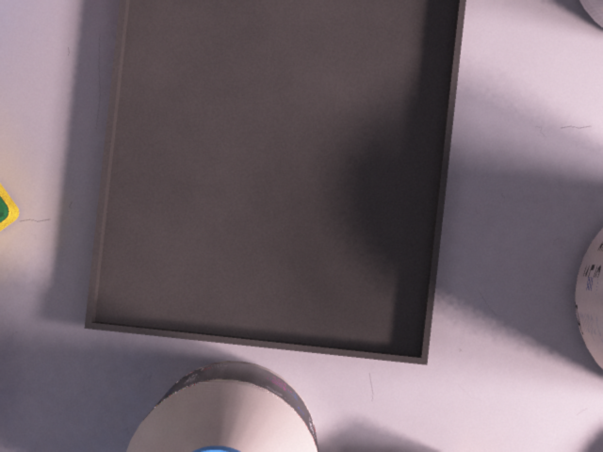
Estimate depth: the spot at [25, 383]. Reply in plain English.
Answer: About 76.7 centimeters.
Where along the depth axis is the spot at [332, 326], counting from the camera? Reply in plain English.
Answer: That's 76.5 centimeters.
How far away does the spot at [332, 100] sit from the point where this was shot? Reply in plain English.
Answer: Estimated at 76.5 centimeters.
Camera-to-spot at [160, 185] range? Reply in plain English.
Answer: Maybe 76.5 centimeters.
